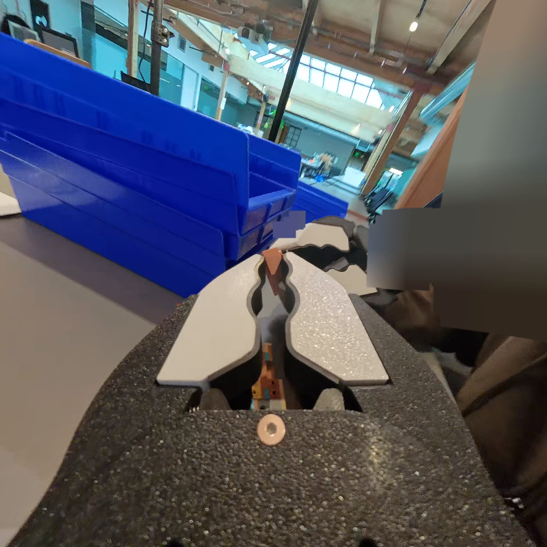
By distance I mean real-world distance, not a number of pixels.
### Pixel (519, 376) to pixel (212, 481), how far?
30.5 centimeters.

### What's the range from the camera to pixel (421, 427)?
5.4 centimeters.

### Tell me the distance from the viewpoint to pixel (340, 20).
427.7 centimeters.

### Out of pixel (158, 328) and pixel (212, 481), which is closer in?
Pixel (212, 481).

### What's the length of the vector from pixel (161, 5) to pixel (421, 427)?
85.5 centimeters.

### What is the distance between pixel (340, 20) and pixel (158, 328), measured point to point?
645.8 centimeters.

